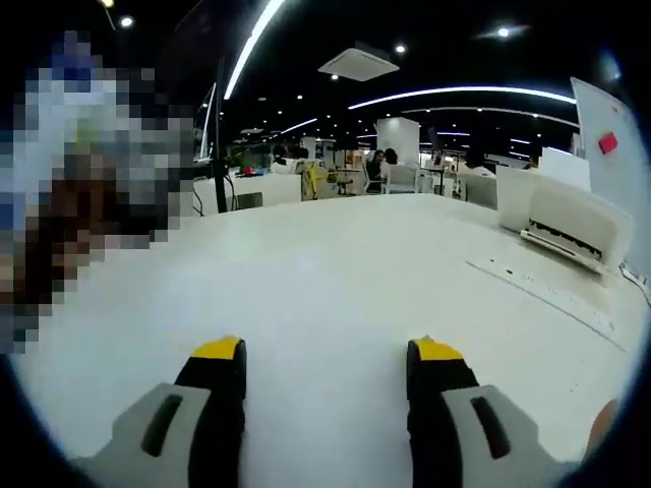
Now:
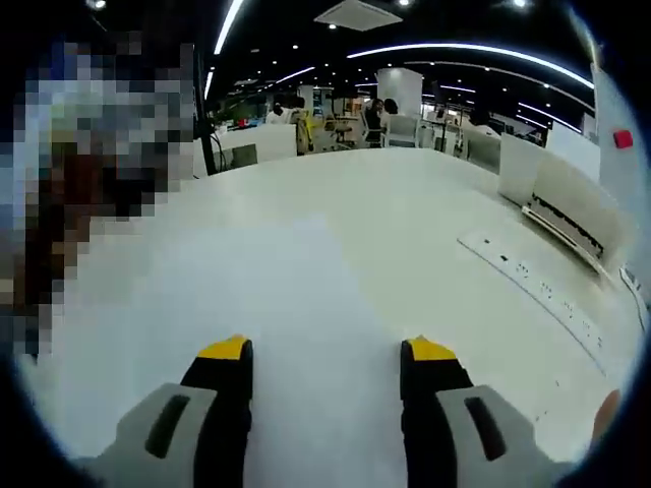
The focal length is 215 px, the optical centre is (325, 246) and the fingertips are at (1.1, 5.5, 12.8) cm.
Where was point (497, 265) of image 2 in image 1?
[503, 277]
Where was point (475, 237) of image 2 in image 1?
[479, 258]
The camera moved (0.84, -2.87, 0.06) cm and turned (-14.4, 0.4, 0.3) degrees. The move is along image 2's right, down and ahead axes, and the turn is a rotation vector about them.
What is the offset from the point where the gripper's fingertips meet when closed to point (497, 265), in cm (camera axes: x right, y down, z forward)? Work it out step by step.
In image 1: (503, 277)
Lens distortion: too large to triangulate
Depth by eye ~ 17.9 cm
Right of the camera ~ 18.9 cm
Down from the camera ~ 2.1 cm
From the fingertips = (right, down, depth) - fingertips = (18.9, 2.1, 17.9) - (1.1, 5.5, 12.8) = (17.8, -3.4, 5.1) cm
If I closed now, would that point be between the fingertips? no
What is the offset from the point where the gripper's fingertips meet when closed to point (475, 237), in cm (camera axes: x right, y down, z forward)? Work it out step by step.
In image 1: (479, 258)
Lens distortion: too large to triangulate
Depth by eye ~ 22.5 cm
Right of the camera ~ 19.1 cm
Down from the camera ~ -1.2 cm
From the fingertips = (right, down, depth) - fingertips = (19.1, -1.2, 22.5) - (1.1, 5.5, 12.8) = (18.0, -6.7, 9.7) cm
If I closed now, would that point be between the fingertips? no
